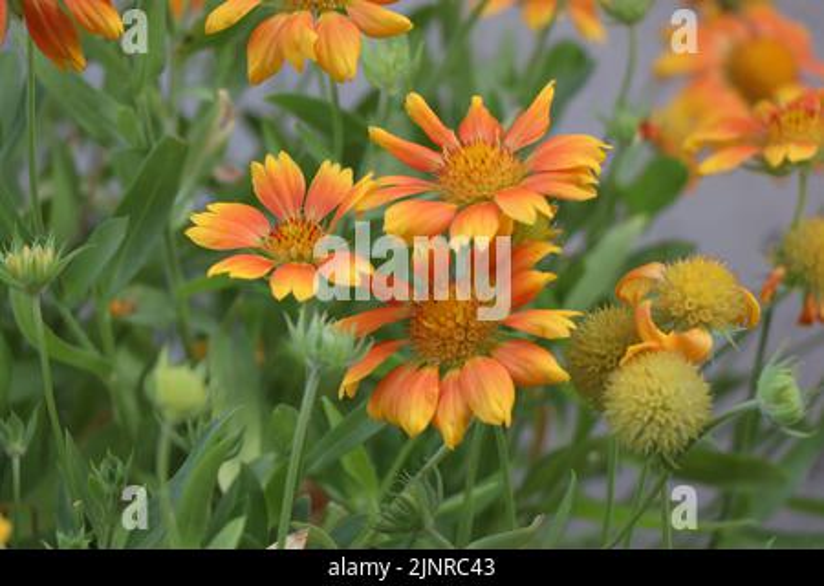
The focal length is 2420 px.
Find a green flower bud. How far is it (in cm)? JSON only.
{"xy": [323, 343], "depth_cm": 64.8}
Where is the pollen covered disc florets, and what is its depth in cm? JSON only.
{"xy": [658, 403], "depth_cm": 66.1}
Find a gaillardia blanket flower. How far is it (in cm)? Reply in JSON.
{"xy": [484, 171], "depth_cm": 68.1}
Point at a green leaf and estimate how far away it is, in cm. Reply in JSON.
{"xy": [147, 209], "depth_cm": 77.3}
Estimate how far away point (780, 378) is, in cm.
66.9
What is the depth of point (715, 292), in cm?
68.6
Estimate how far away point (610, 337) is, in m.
0.688
